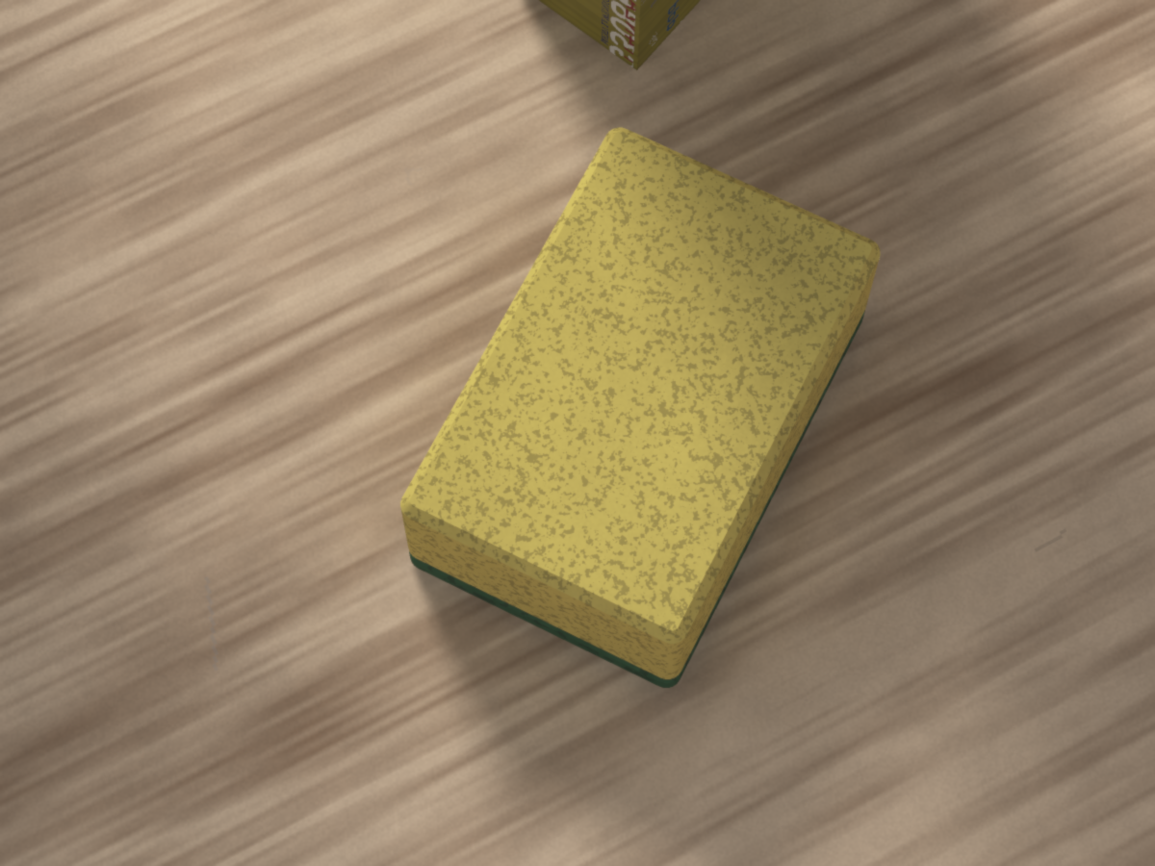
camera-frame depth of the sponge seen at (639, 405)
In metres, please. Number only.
0.518
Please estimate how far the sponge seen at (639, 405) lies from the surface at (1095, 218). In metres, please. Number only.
0.124
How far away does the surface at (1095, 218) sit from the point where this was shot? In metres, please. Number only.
0.573
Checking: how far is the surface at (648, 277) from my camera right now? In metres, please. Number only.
0.528
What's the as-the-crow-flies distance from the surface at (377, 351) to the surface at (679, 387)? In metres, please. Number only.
0.077
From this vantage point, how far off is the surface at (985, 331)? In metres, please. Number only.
0.564
